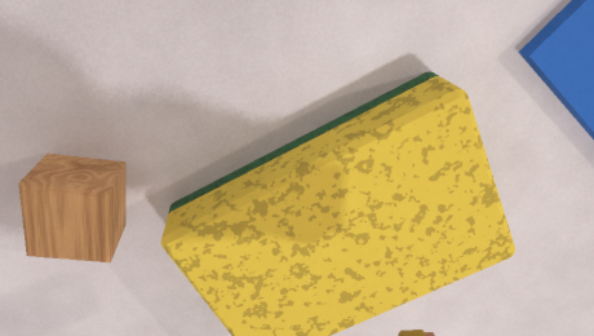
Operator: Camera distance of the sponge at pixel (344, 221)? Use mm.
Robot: 150 mm
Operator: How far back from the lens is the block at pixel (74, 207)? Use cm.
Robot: 13.6 cm
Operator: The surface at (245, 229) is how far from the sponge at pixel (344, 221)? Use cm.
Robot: 3.2 cm
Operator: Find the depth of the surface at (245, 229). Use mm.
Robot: 146 mm
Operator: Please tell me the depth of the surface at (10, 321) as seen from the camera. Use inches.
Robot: 7.1 in
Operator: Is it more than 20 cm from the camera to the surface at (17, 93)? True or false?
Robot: False
